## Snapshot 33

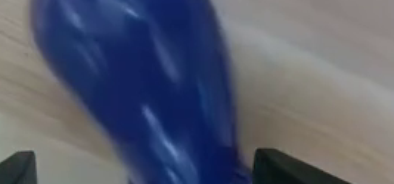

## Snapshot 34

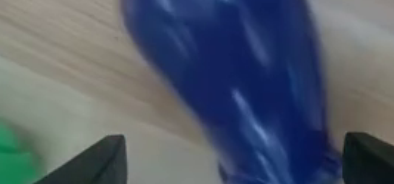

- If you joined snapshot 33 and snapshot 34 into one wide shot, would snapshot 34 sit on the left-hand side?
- yes
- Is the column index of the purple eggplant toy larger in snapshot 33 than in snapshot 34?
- no
